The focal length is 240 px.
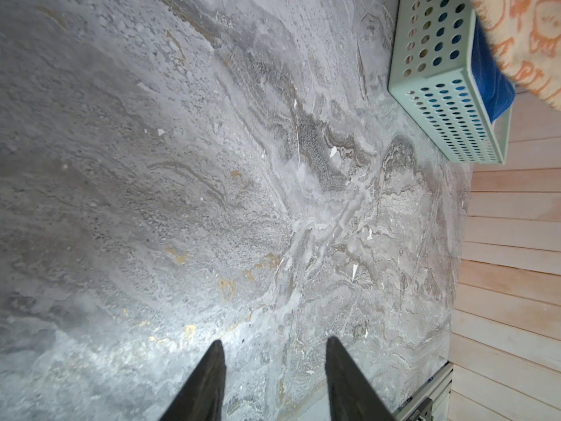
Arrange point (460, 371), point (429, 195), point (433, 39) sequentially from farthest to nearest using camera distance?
point (460, 371) → point (429, 195) → point (433, 39)

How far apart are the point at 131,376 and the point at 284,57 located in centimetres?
22.3

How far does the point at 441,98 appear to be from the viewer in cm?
28.9

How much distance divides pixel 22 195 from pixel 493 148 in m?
0.55

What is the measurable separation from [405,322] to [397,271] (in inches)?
4.14

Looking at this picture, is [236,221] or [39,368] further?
[236,221]

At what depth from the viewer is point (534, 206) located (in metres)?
0.61

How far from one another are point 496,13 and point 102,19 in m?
0.29

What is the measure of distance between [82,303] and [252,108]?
14.6cm

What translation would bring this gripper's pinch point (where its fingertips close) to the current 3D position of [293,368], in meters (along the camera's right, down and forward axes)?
(0.015, 0.084, 0.123)

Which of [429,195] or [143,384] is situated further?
[429,195]

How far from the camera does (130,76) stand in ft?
0.39

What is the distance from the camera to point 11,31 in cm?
9.2

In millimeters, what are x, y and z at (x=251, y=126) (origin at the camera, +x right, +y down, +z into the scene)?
(-21, -56, 170)

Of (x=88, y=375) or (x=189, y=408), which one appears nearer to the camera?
(x=189, y=408)

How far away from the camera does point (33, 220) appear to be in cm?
9.8

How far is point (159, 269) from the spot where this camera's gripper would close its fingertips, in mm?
81

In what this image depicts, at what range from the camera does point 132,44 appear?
0.12 meters

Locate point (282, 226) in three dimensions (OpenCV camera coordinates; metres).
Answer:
(0.001, 0.013, 0.196)

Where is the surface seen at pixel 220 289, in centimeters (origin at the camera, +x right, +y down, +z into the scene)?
(-4.2, 5.1, 16.0)

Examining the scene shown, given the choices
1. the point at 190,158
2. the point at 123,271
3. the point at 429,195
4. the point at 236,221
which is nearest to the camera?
the point at 123,271

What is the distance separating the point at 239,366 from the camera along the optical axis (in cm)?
17.4

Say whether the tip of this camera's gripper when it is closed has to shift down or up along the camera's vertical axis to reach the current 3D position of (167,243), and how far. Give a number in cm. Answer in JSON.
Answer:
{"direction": "up", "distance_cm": 3.5}

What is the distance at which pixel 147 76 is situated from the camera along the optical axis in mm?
124

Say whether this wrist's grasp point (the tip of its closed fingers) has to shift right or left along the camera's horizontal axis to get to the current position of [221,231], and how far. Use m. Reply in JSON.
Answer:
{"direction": "left", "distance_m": 0.037}

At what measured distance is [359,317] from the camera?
29.1 cm
